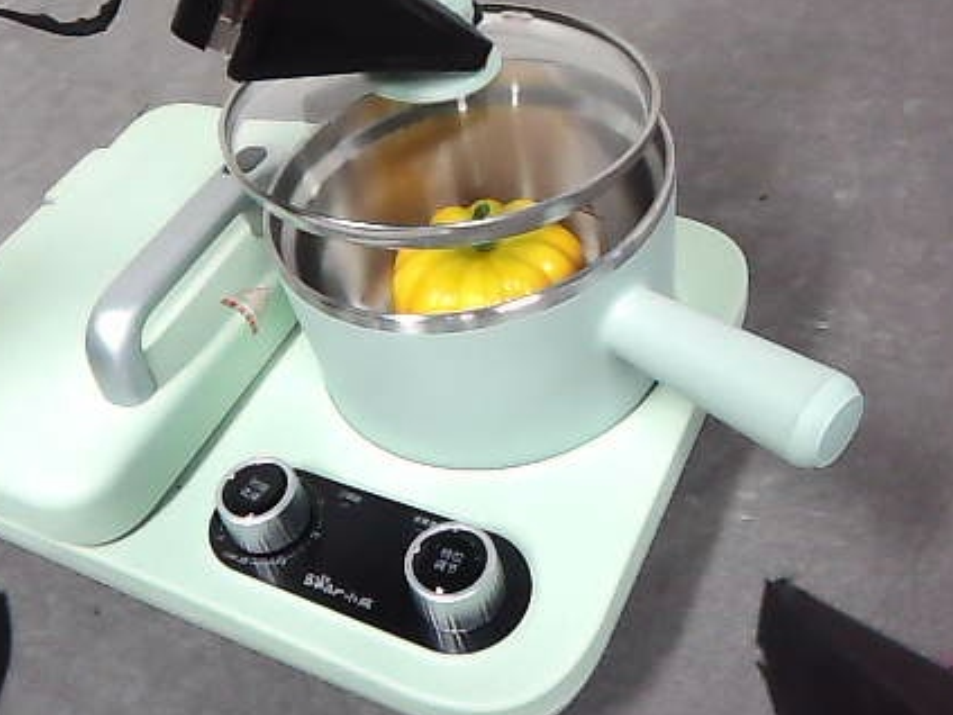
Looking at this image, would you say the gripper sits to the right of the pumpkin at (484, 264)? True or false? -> False.
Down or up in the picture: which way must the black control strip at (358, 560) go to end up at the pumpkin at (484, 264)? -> Up.
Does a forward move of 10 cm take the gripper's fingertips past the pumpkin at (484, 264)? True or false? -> False.
